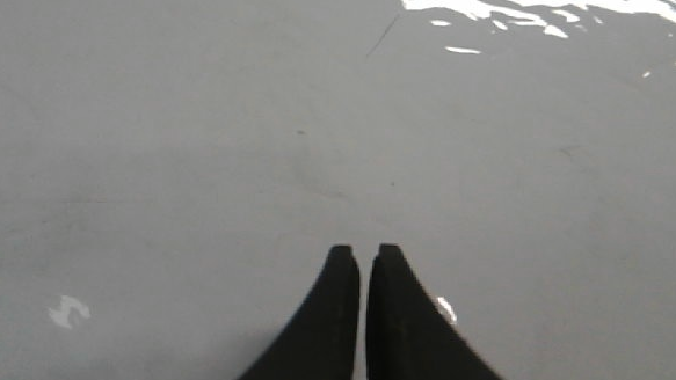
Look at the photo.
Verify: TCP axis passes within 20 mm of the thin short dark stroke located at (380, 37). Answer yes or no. No.
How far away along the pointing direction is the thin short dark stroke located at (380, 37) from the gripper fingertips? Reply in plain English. Measured along the approach axis, the fingertips are short of the thin short dark stroke located at (380, 37) by 7 cm.
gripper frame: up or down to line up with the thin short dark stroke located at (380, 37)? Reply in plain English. For pointing at the thin short dark stroke located at (380, 37), the required vertical shift in the gripper's own frame is up.
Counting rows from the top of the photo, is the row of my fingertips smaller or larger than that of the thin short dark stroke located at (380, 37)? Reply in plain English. The row number is larger for the fingertips.
